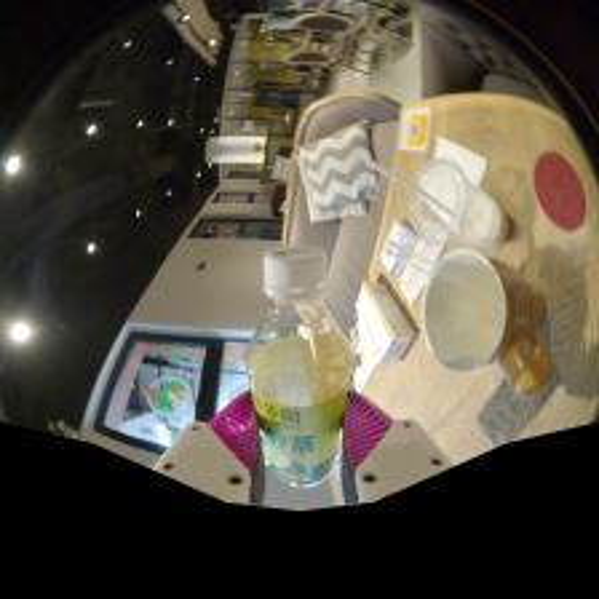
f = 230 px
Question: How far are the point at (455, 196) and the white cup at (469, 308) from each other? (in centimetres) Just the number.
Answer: 10.1

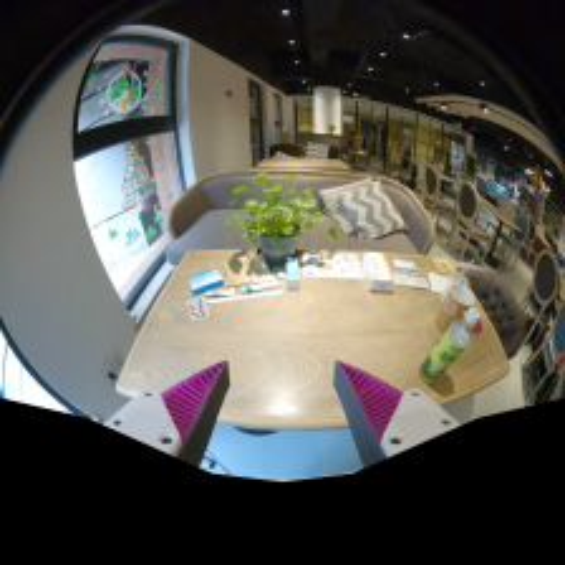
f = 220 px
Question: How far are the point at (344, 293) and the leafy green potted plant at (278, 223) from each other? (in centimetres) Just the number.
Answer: 29.1

